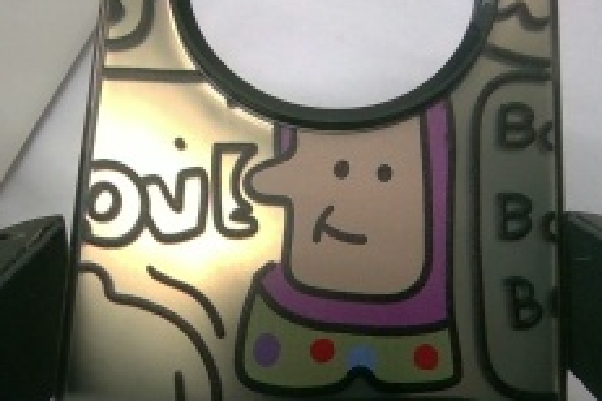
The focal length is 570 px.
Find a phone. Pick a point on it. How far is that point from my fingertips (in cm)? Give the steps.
Where the fingertips would meet: at (315, 287), depth ≈ 11.2 cm
Phone: at (311, 399), depth ≈ 8.1 cm
Forward = object depth - fingertip depth = 8.1 - 11.2 = -3.1 cm
Right of the fingertips ≈ -0.3 cm
Down from the fingertips ≈ 1.4 cm
Total distance = √(forward² + right² + down²) = √((-3.1)² + (-0.3)² + 1.4²) = 3.4 cm
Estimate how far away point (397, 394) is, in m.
0.08
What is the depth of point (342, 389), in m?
0.08
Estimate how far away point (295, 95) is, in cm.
21.4
